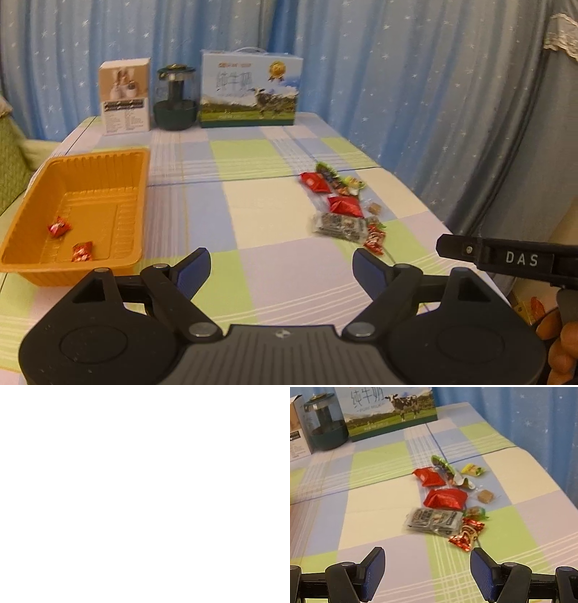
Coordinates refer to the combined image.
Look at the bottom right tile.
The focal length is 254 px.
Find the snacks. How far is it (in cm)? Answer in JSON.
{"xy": [448, 501], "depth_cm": 40.1}
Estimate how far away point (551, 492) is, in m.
0.40
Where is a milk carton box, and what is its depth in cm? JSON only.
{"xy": [387, 403], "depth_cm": 69.7}
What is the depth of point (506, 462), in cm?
49.9
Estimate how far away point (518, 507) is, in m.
0.39
